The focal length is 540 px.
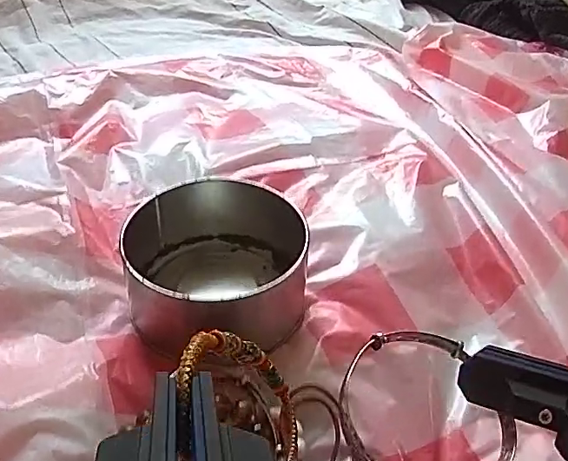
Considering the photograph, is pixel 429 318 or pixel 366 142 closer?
pixel 429 318

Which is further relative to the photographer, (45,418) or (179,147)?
(179,147)

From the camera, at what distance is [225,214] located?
31.9 centimetres

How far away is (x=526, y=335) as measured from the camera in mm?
294

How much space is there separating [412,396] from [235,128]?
25.9 centimetres

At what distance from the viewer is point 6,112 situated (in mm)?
394

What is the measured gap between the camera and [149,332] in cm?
26.1

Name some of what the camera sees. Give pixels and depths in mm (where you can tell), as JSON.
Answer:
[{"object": "round metal tin", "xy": [217, 254], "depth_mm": 321}, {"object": "thin silver bangle", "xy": [508, 445]}, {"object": "striped white quilt", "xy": [91, 11], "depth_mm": 657}, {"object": "braided orange-and-green cord bracelet", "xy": [221, 345]}]

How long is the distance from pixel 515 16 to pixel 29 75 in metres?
0.678

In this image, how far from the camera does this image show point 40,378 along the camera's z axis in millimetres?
222

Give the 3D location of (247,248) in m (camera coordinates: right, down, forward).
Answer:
(-0.022, 0.011, 0.323)

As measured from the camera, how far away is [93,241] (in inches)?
12.19

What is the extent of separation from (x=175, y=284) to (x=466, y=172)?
9.97 inches

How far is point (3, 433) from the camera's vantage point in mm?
189

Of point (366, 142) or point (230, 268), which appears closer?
point (230, 268)

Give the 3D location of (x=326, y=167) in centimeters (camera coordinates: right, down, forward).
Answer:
(3.2, -4.6, 39.8)

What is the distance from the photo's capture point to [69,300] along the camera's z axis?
0.272 m

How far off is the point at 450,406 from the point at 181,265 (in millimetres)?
173
